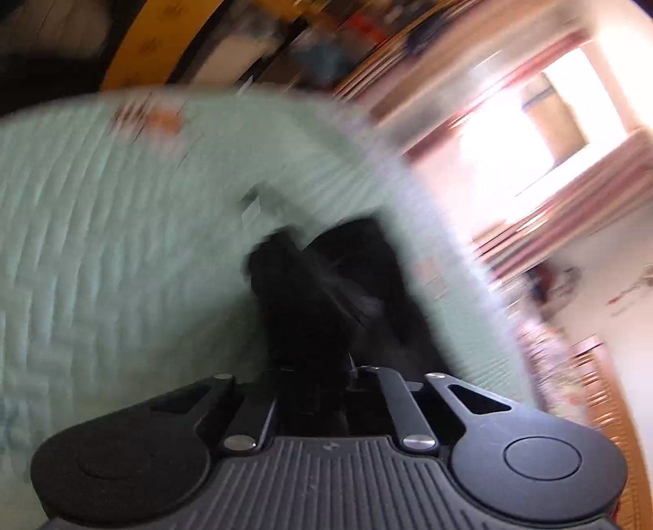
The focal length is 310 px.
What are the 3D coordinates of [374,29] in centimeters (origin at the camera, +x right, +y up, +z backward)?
(27.7, 161.3, -142.5)

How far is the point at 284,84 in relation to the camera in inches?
67.19

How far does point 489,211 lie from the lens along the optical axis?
228.9 centimetres

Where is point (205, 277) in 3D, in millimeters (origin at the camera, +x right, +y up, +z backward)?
(-104, 5, -241)

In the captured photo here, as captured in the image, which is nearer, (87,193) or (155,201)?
(87,193)

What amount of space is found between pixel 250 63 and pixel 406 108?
3.667 feet

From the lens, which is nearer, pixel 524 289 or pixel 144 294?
pixel 144 294

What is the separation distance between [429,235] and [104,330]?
1.005 metres

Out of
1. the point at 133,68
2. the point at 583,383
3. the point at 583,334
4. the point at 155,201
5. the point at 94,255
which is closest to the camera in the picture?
the point at 94,255

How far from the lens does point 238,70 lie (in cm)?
149.6

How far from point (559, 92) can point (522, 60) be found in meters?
1.051

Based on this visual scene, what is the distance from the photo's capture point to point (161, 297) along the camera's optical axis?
198 millimetres

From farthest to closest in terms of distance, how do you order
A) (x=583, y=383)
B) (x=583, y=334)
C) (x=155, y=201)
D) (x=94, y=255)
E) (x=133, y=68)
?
(x=583, y=334)
(x=583, y=383)
(x=133, y=68)
(x=155, y=201)
(x=94, y=255)

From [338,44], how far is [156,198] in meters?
1.968

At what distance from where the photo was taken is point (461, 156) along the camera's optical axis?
210.2 cm

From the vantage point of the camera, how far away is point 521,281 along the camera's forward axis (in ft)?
7.527

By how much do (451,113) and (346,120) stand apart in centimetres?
132.8

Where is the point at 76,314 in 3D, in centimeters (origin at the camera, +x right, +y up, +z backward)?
(-15.4, -1.9, -13.7)

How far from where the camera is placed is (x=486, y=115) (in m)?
1.843

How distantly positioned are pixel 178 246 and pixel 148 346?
9.4cm

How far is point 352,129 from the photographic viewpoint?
1.018 meters

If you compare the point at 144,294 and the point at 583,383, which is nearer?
the point at 144,294

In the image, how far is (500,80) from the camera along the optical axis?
1.633 metres
